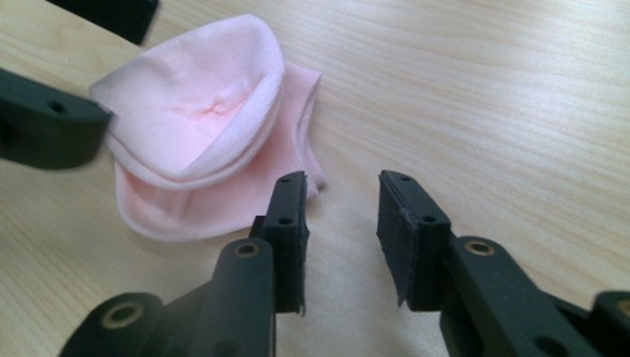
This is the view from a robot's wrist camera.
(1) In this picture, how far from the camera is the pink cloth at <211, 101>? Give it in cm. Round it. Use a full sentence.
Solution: The estimated depth of the pink cloth at <211, 101> from the camera is 14 centimetres.
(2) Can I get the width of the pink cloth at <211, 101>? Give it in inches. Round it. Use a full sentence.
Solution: To grasp the pink cloth at <211, 101>, the gripper must open about 3 inches.
